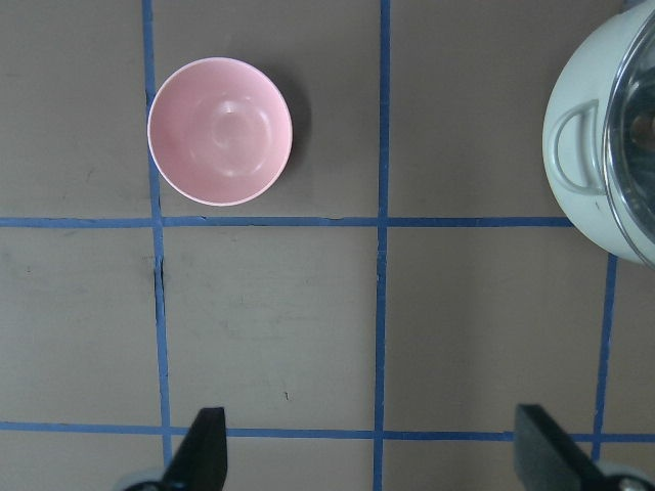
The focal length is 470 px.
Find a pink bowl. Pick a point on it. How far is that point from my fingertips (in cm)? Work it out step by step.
Where the fingertips would meet: pixel (366, 417), depth: about 16.0 cm
Pink bowl: pixel (220, 130), depth: about 48.1 cm
Forward = object depth - fingertip depth = 48.1 - 16.0 = 32.1 cm
Right of the fingertips: about -12.5 cm
Down from the fingertips: about -17.5 cm
Straight-line distance = sqrt(forward^2 + right^2 + down^2) = sqrt(32.1^2 + (-12.5)^2 + (-17.5)^2) = 38.6 cm
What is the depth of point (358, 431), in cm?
52.7
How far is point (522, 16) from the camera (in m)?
0.46
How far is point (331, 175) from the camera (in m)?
0.49
